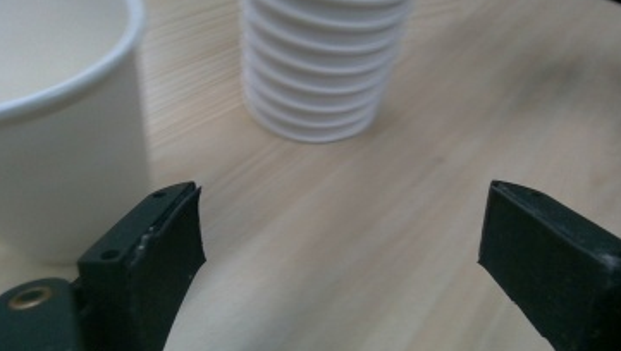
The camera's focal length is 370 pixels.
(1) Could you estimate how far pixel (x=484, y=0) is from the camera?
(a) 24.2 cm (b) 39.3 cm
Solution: b
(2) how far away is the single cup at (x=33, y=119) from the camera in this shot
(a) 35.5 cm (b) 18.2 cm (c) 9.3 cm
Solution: c
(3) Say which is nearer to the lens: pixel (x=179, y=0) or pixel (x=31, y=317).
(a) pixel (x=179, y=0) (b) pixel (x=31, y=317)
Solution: b
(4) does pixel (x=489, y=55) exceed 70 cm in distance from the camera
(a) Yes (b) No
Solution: b
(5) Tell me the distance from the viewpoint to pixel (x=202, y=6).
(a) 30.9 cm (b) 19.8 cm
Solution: a
